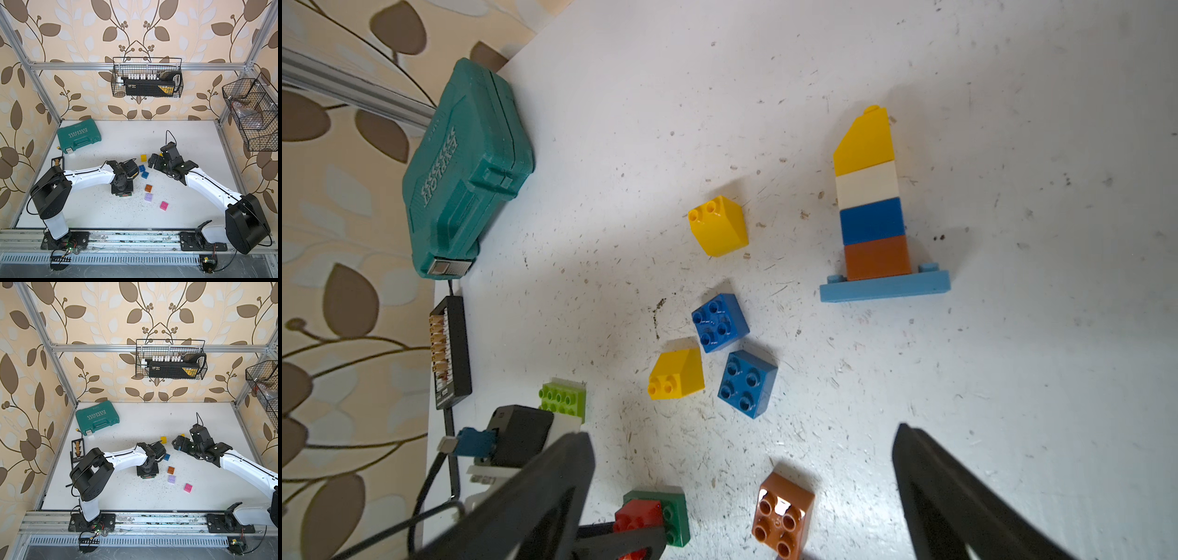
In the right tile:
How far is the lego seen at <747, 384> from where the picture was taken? I'd estimate 213 millimetres.
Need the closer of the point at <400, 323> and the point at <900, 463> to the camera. Pretty sure it's the point at <900, 463>.
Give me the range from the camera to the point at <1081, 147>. I'd estimate 160 millimetres.
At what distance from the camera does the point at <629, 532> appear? Somewhere near 224 millimetres.
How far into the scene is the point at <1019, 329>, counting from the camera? Looks like 164 millimetres.
